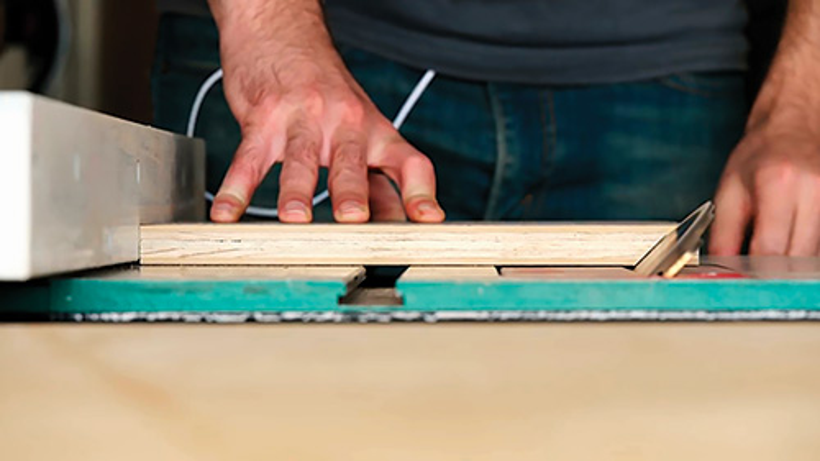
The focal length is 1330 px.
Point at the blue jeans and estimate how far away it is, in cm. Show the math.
Position in the image: (507, 133)
Edge pixels: (158, 94), (724, 158)
Size in the image = sqrt((724 - 158)^2 + (158 - 94)^2) = 570 px
True size ≈ 46.9 cm
Distance from the camera = focal length * true size / size in the image = 1330 * 46.9 / 570 = 109.4 cm
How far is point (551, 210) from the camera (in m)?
1.097
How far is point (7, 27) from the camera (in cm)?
139.0
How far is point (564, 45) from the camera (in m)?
1.094
